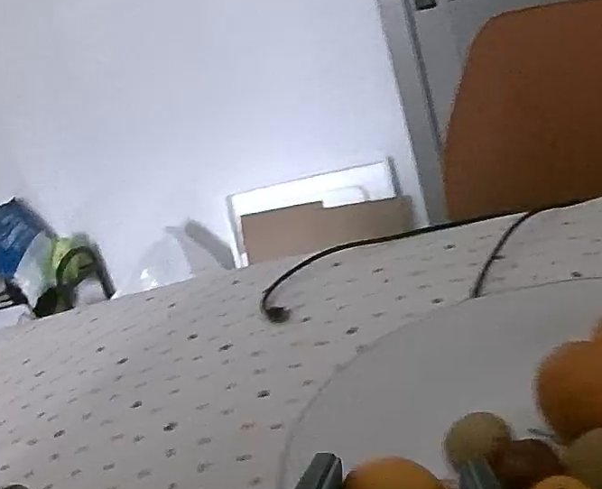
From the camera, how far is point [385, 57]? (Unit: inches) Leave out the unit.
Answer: 64.4
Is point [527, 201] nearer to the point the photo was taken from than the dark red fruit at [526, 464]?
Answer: No.
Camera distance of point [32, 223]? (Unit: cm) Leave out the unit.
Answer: 196.3
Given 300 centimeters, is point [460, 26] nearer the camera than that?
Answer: Yes.
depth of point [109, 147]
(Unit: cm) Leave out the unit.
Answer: 188.7
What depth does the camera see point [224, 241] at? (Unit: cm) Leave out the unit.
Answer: 189.0
